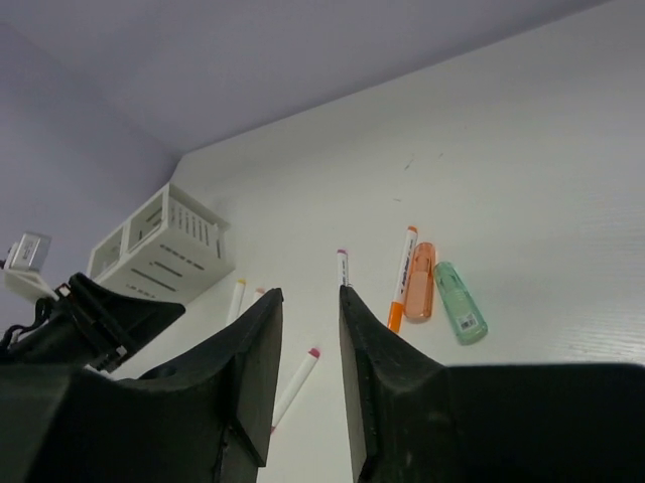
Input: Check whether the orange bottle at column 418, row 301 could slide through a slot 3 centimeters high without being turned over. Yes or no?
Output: yes
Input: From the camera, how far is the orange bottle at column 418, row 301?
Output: 38.4 centimeters
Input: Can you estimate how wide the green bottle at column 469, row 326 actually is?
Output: 2.4 centimeters
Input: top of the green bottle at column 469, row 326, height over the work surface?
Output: 1.6 centimeters
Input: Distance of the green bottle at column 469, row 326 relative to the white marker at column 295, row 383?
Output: 20.0 centimeters
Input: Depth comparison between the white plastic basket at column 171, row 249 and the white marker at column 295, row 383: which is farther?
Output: the white plastic basket
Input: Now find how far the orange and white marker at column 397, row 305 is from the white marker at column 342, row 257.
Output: 11.0 centimeters
